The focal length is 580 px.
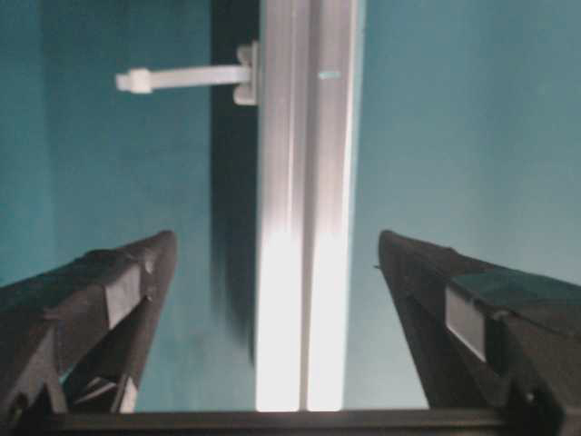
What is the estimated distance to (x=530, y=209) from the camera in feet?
0.750

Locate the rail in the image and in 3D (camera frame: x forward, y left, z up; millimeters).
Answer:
(305, 227), at (193, -8, -4)

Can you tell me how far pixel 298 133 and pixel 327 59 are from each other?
0.081ft

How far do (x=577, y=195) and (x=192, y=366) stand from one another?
0.571ft

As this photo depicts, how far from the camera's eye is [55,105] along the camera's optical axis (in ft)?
0.735

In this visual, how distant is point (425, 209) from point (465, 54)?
0.199 feet

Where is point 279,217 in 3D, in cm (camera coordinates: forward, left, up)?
(19.2, 0.0, -0.1)

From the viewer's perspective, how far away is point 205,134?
228 millimetres

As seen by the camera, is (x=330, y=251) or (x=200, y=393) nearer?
(x=330, y=251)

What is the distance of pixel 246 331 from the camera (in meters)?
0.248

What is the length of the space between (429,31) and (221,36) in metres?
0.079

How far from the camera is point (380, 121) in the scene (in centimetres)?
22.3

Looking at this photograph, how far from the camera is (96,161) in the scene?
228 millimetres

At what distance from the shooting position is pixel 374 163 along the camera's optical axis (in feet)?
0.742

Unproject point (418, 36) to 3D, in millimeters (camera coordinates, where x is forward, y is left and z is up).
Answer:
(217, -52, 67)

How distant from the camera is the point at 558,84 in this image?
0.722ft

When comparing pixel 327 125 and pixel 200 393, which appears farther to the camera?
pixel 200 393
